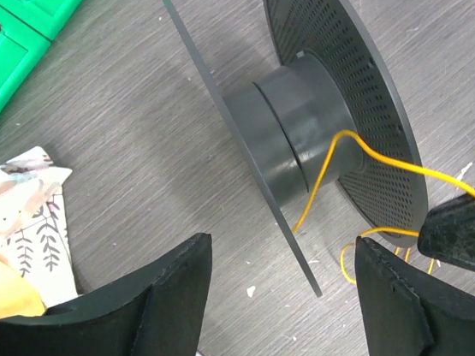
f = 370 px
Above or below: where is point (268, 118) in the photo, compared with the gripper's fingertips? Above.
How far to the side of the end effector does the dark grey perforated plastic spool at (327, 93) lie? 2.4 cm right.
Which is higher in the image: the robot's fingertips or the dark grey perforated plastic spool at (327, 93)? The dark grey perforated plastic spool at (327, 93).
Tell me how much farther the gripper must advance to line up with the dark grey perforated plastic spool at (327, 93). 9.5 cm.
